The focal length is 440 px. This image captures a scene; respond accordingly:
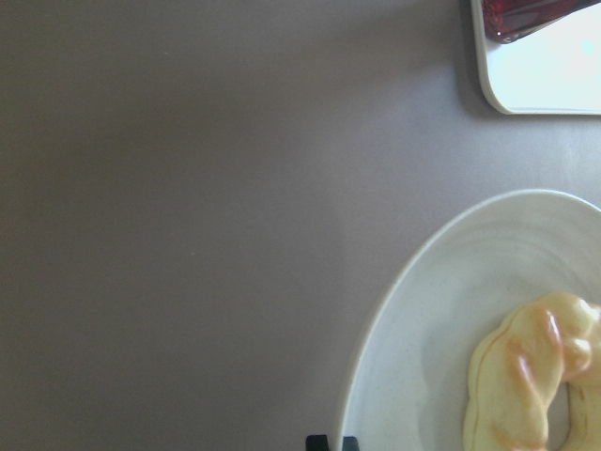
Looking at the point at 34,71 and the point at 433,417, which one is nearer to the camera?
the point at 433,417

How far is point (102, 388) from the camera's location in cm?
22.5

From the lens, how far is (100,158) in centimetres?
23.0

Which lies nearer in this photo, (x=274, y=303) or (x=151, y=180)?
(x=151, y=180)

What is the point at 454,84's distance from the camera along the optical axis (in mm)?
371

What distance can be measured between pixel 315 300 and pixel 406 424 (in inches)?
4.90

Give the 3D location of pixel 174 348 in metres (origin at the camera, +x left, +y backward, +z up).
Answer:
(0.071, -0.244, -0.067)

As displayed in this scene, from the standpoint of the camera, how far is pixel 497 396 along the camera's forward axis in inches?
6.86

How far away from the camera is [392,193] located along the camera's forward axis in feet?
1.084

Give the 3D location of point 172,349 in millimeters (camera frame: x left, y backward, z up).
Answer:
(72, -243, -67)

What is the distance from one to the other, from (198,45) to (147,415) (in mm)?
212

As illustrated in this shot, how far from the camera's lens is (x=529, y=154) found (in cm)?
42.0

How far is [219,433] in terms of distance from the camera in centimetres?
25.5

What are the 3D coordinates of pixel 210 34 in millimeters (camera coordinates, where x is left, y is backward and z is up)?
(54, -264, 117)

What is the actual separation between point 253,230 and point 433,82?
0.667 ft

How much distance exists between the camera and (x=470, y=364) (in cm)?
18.3

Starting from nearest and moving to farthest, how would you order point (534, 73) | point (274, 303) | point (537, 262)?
point (537, 262) → point (274, 303) → point (534, 73)

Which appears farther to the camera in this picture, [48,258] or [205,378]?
[205,378]

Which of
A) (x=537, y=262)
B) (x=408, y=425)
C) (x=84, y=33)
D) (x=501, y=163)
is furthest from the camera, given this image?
(x=501, y=163)

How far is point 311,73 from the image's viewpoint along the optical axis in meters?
0.299

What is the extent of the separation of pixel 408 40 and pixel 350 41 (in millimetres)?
58

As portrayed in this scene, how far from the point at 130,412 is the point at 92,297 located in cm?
6.5

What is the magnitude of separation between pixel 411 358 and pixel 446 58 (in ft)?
0.932
